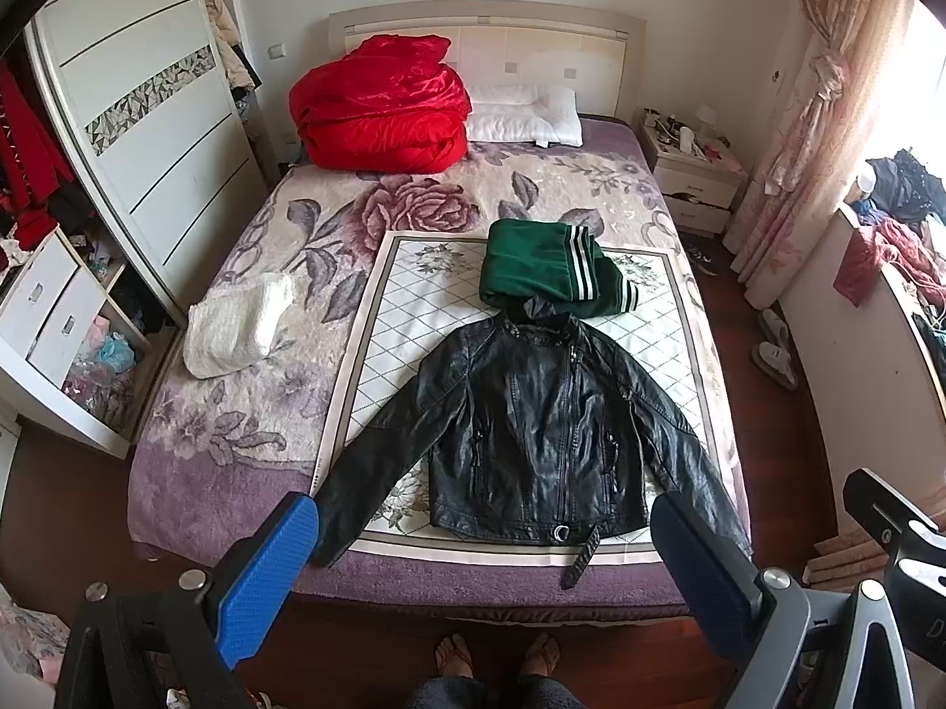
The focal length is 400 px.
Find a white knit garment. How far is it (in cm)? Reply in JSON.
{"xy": [238, 324], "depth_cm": 68.6}
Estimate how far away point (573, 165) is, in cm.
104.6
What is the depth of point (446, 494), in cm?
59.9
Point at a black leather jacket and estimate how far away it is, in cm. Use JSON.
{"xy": [539, 429], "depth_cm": 66.3}
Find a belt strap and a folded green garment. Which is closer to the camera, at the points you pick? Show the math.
Belt strap: at (581, 559), depth: about 55.3 cm
Folded green garment: at (545, 265), depth: about 77.7 cm
Depths: 55.3 < 77.7
Answer: belt strap
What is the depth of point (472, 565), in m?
0.552
